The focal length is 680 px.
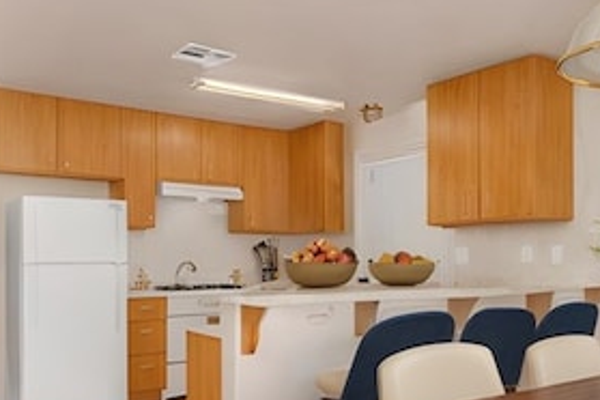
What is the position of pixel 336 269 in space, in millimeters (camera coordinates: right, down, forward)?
(169, 310, 2953)

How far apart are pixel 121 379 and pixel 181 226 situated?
1618mm

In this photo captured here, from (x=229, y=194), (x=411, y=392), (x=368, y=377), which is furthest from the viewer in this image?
(x=229, y=194)

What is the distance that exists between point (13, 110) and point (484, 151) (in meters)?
3.38

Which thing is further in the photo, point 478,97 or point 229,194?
point 229,194

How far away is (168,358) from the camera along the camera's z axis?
220 inches

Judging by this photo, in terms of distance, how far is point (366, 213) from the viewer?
239 inches

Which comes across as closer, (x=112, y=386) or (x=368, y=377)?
(x=368, y=377)

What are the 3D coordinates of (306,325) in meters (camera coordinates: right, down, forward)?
(0.04, 0.53, 2.82)

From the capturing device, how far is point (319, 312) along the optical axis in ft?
9.35

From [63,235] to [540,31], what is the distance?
351 cm

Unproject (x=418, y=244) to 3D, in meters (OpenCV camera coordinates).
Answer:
(0.97, 0.36, 5.44)

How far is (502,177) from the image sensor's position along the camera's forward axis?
415cm

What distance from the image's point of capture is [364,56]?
421 centimetres

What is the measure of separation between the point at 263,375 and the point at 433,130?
2604mm

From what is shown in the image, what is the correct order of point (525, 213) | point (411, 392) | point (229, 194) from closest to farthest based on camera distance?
point (411, 392)
point (525, 213)
point (229, 194)

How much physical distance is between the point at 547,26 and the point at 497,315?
1.68 metres

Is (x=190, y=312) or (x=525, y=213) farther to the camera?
(x=190, y=312)

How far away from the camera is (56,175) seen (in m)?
5.56

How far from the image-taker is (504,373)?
2.81m

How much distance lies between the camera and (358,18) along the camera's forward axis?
3.57 meters

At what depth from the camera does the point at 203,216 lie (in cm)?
652

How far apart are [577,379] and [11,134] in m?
4.45
